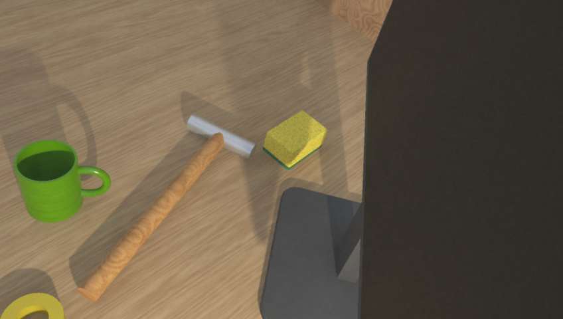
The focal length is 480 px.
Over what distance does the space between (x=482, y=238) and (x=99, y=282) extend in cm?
42.9

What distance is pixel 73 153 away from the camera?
0.584 meters

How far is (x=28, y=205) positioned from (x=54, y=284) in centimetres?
10.4

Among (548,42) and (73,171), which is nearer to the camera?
(548,42)

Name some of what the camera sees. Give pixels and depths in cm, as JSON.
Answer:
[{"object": "hammer", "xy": [164, 203], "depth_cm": 62.6}, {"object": "mug", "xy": [58, 191], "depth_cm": 56.5}, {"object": "sponge", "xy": [294, 139], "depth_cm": 73.3}]

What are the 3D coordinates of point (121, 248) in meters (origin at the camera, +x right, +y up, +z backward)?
(-0.190, -0.105, -0.569)

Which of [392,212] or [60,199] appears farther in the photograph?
[60,199]

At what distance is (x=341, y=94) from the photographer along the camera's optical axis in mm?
903

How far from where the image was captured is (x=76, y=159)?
576 mm

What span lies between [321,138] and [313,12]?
1.431ft

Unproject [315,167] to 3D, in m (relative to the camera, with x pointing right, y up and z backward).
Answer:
(0.053, -0.013, -0.760)

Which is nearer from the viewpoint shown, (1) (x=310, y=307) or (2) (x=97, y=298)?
(2) (x=97, y=298)

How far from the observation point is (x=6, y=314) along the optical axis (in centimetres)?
49.8

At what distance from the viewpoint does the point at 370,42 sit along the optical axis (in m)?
1.050

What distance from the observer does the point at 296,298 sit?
0.589 m

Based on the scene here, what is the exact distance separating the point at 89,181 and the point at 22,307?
0.193m

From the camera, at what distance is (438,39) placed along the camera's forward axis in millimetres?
421

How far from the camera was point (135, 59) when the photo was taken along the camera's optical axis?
2.773 ft
